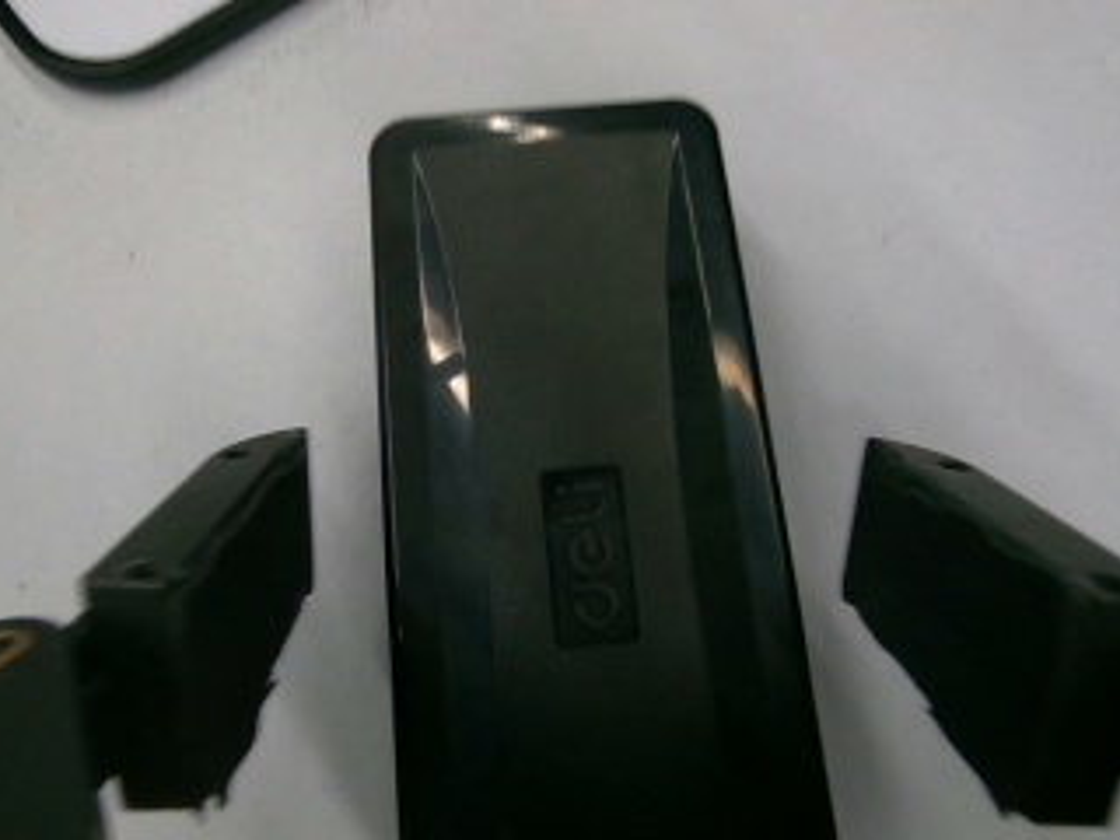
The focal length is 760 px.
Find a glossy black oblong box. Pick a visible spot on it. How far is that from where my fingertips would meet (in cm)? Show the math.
Where the fingertips would meet: at (562, 463), depth: about 11.2 cm
Glossy black oblong box: at (603, 694), depth: about 8.7 cm
Ahead = object depth - fingertip depth = 8.7 - 11.2 = -2.5 cm
Right of the fingertips: about 0.3 cm
Down from the fingertips: about 2.5 cm
Straight-line distance = sqrt(ahead^2 + right^2 + down^2) = sqrt((-2.5)^2 + 0.3^2 + 2.5^2) = 3.5 cm
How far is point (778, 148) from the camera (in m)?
0.136
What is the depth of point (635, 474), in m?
0.093
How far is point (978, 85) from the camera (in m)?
0.139
